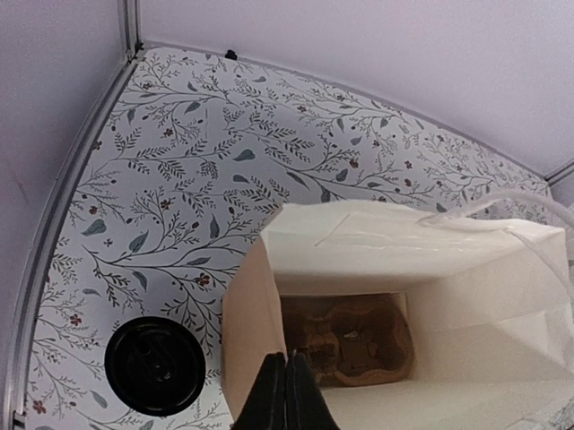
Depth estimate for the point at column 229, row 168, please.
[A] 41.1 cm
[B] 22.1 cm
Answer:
[A] 41.1 cm
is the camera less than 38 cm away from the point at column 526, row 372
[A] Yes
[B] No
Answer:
[A] Yes
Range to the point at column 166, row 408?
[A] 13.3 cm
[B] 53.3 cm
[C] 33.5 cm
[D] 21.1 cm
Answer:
[D] 21.1 cm
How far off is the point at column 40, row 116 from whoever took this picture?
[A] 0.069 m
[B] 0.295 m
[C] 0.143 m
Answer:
[B] 0.295 m
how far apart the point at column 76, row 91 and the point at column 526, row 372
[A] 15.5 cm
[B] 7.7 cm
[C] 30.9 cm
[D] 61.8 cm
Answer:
[D] 61.8 cm
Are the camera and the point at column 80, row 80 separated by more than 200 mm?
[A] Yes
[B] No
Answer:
[A] Yes
